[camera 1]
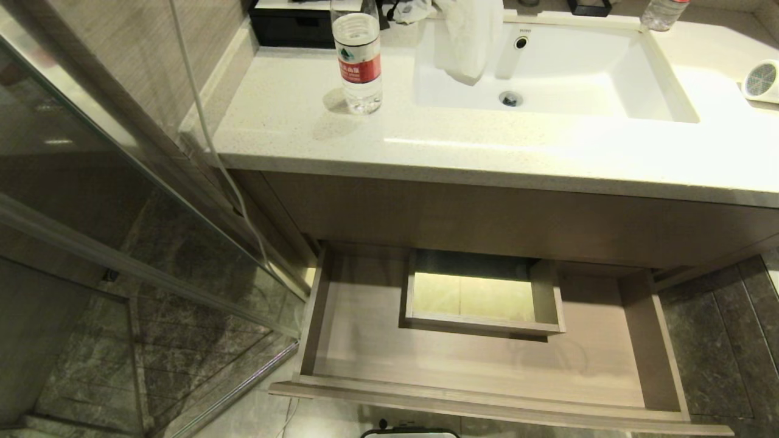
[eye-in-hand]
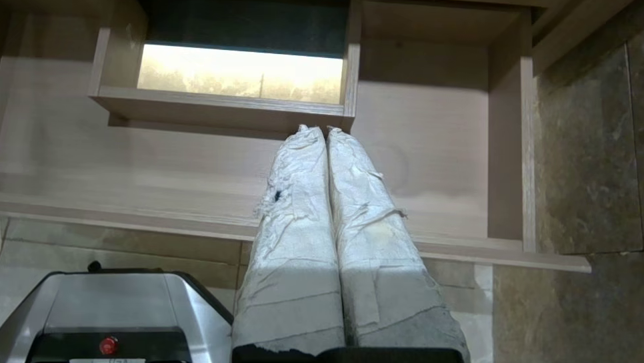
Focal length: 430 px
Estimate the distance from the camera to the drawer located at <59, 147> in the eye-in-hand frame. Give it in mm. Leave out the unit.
732
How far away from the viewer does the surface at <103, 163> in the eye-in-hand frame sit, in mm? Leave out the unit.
733
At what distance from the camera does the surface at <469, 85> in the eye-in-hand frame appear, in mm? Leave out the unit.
794
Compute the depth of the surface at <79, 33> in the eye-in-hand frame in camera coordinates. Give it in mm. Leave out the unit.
765
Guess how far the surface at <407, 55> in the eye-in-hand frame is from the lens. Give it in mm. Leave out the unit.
796
